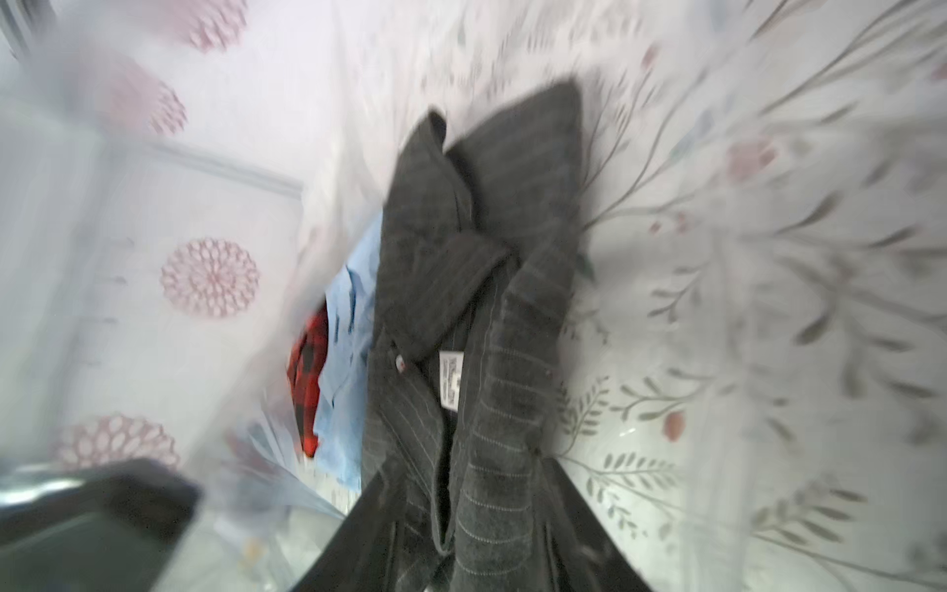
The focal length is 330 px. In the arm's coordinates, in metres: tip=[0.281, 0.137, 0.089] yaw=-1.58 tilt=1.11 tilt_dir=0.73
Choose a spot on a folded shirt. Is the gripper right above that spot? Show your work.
Folded shirt: at (475, 308)
Spot straight below the gripper: (623, 449)
Offset right in the picture ≈ -0.083 m
Offset up in the picture ≈ 0.069 m
Picture right, in the arm's axes = (cos(yaw), sin(yaw)) = (cos(-1.58), sin(-1.58)) = (-0.009, -1.000)
Picture up, in the arm's axes = (-sin(yaw), cos(yaw)) = (1.000, -0.009)
Move = offset right · picture right + offset up · picture up = -0.083 · (-0.009, -1.000) + 0.069 · (1.000, -0.009) = (0.070, 0.082) m
Target = tip + move = (0.281, 0.137) + (0.070, 0.082) = (0.351, 0.219) m
Length of the move = √(0.070² + 0.082²) = 0.108 m
Lined up (within 0.02 m)? 0.108 ≥ 0.02, so no
